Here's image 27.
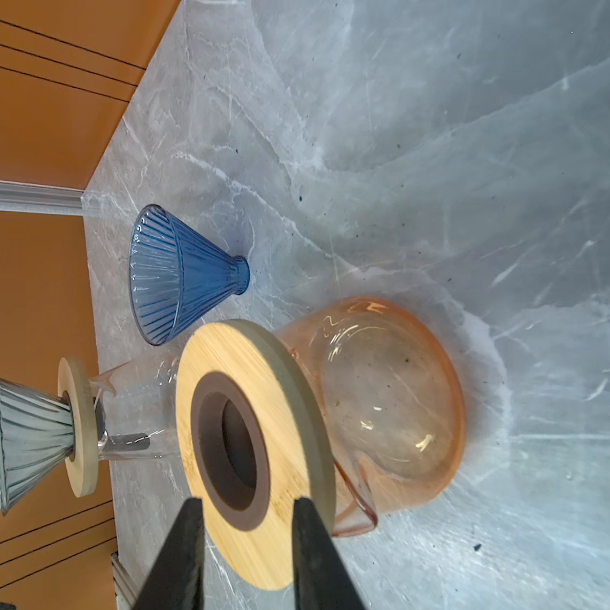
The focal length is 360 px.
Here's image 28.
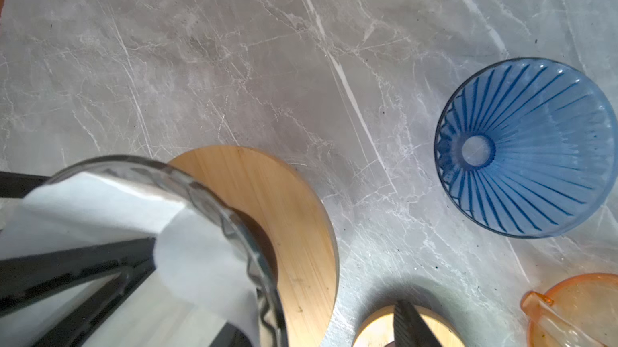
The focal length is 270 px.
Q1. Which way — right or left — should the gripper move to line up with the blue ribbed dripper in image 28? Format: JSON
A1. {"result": "right"}

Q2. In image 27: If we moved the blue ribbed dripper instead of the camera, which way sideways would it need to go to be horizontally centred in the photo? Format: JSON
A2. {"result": "right"}

